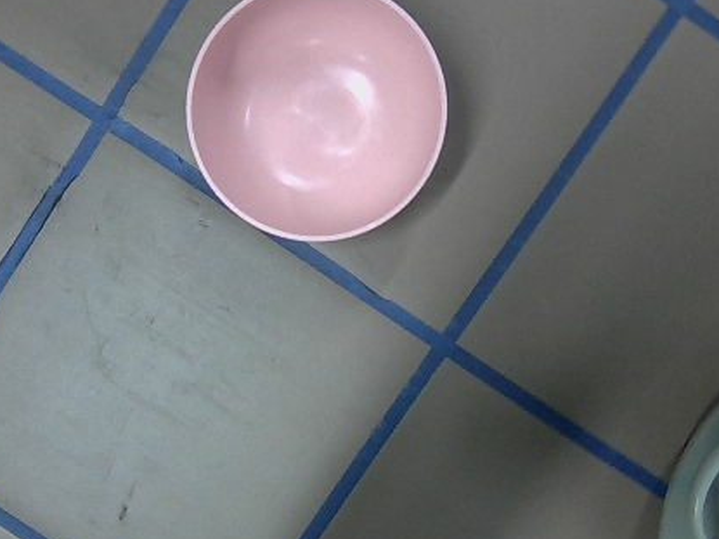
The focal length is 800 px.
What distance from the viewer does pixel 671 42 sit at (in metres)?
0.47

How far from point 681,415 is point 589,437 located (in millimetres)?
55

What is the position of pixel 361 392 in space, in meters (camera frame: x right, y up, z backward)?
(0.001, -0.073, -0.474)

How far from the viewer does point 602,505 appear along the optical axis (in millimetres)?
473

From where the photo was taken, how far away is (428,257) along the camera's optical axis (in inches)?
18.60

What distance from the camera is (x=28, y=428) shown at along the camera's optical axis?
18.73 inches

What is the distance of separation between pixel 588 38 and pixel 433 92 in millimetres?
111

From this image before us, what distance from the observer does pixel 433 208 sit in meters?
0.47

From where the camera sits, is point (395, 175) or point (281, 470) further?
point (281, 470)

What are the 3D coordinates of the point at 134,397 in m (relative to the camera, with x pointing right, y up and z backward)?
(-0.135, -0.077, -0.475)

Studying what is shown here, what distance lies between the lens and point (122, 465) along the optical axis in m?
0.48

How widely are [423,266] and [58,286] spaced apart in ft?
0.71

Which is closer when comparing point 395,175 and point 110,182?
point 395,175

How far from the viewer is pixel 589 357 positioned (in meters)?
0.47

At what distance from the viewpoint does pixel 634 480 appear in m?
0.47

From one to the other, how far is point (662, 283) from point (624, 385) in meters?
0.06

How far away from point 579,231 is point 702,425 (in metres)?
0.13

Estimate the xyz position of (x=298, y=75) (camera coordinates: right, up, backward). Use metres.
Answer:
(-0.035, 0.111, -0.464)

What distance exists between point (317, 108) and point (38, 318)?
20.7cm

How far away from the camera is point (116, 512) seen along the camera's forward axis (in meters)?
0.48

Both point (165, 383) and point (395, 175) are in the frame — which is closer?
point (395, 175)
